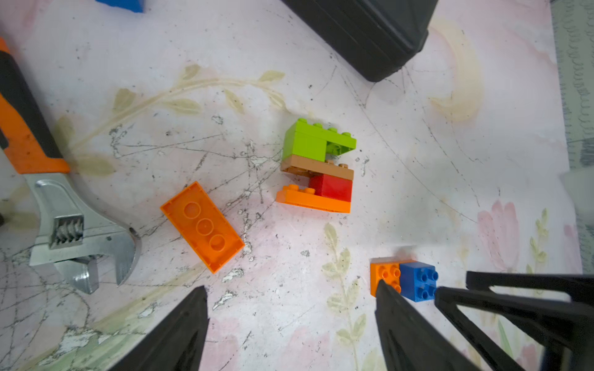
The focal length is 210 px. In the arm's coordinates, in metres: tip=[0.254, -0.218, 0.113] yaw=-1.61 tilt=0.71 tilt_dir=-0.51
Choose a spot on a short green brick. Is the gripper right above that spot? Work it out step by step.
Short green brick: at (302, 150)
Where the gripper would land: (251, 257)
Gap right in the image ≈ 0.035 m
Gap up in the image ≈ 0.086 m
Image right, in the arm's axes = (cos(yaw), sin(yaw)) = (cos(-1.61), sin(-1.61)) = (-0.039, -0.999)
Image up, in the arm's axes = (-sin(yaw), cos(yaw)) = (0.999, -0.039)
Move = gap right × image right + gap up × image up = 0.035 × (-0.039, -0.999) + 0.086 × (0.999, -0.039) = (0.085, -0.038) m
Goal = tip + move = (0.254, -0.218) + (0.085, -0.038) = (0.339, -0.256) m
Length of the move = √(0.085² + (-0.038)²) = 0.093 m
Lined up (within 0.02 m)? 0.093 ≥ 0.02, so no
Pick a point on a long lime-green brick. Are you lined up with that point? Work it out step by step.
Long lime-green brick: at (321, 141)
Where the gripper would land: (251, 257)
Gap right in the image ≈ 0.054 m
Gap up in the image ≈ 0.096 m
Image right, in the arm's axes = (cos(yaw), sin(yaw)) = (cos(-1.61), sin(-1.61)) = (-0.039, -0.999)
Image up, in the arm's axes = (-sin(yaw), cos(yaw)) = (0.999, -0.039)
Move = gap right × image right + gap up × image up = 0.054 × (-0.039, -0.999) + 0.096 × (0.999, -0.039) = (0.094, -0.058) m
Goal = tip + move = (0.254, -0.218) + (0.094, -0.058) = (0.348, -0.276) m
Length of the move = √(0.094² + (-0.058)²) = 0.110 m
Lined up (within 0.02 m)? 0.110 ≥ 0.02, so no
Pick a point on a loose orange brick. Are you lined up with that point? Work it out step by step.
Loose orange brick: at (202, 226)
Where the gripper would land: (251, 257)
Gap right in the image ≈ -0.041 m
Gap up in the image ≈ 0.026 m
Image right, in the arm's axes = (cos(yaw), sin(yaw)) = (cos(-1.61), sin(-1.61)) = (-0.039, -0.999)
Image up, in the arm's axes = (-sin(yaw), cos(yaw)) = (0.999, -0.039)
Move = gap right × image right + gap up × image up = -0.041 × (-0.039, -0.999) + 0.026 × (0.999, -0.039) = (0.028, 0.040) m
Goal = tip + move = (0.254, -0.218) + (0.028, 0.040) = (0.282, -0.178) m
Length of the move = √(0.028² + 0.040²) = 0.049 m
Lined up (within 0.02 m)? 0.049 ≥ 0.02, so no
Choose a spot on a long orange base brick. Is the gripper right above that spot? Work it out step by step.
Long orange base brick: at (313, 200)
Where the gripper would land: (251, 257)
Gap right in the image ≈ 0.045 m
Gap up in the image ≈ 0.046 m
Image right, in the arm's axes = (cos(yaw), sin(yaw)) = (cos(-1.61), sin(-1.61)) = (-0.039, -0.999)
Image up, in the arm's axes = (-sin(yaw), cos(yaw)) = (0.999, -0.039)
Move = gap right × image right + gap up × image up = 0.045 × (-0.039, -0.999) + 0.046 × (0.999, -0.039) = (0.044, -0.047) m
Goal = tip + move = (0.254, -0.218) + (0.044, -0.047) = (0.298, -0.265) m
Length of the move = √(0.044² + (-0.047)²) = 0.064 m
Lined up (within 0.02 m)? 0.064 ≥ 0.02, so no
